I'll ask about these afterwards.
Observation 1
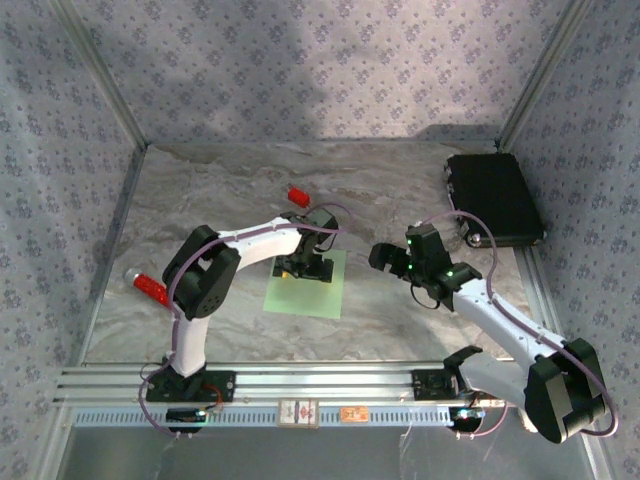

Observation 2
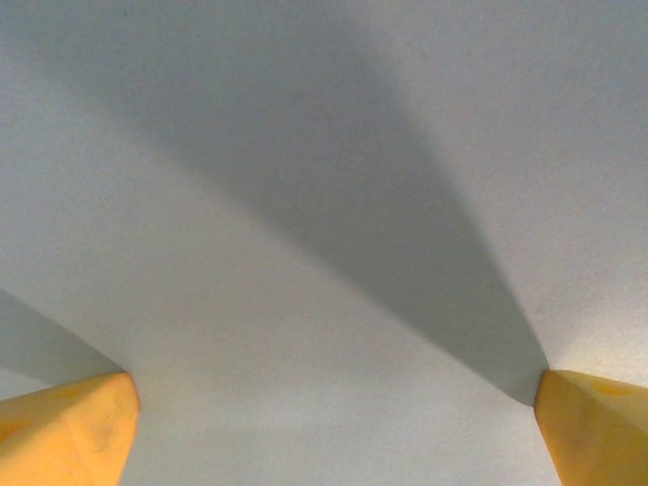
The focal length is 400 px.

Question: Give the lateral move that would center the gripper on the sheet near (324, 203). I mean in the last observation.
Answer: 0.002 m to the left.

